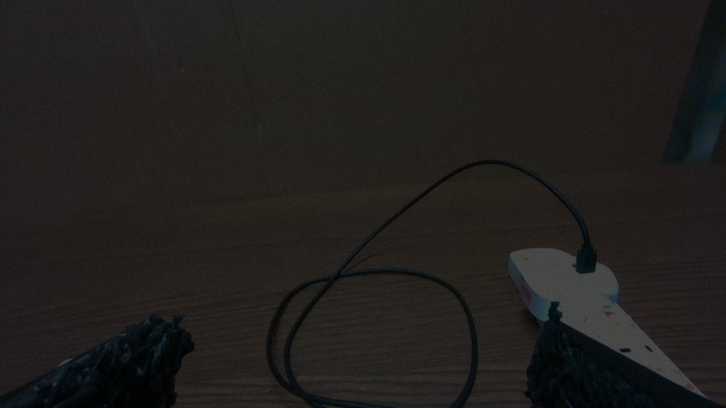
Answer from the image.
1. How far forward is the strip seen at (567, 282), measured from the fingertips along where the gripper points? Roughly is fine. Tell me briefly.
The strip seen at (567, 282): 169 millimetres.
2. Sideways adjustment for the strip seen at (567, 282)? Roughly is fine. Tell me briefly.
It's 165 millimetres to the right.
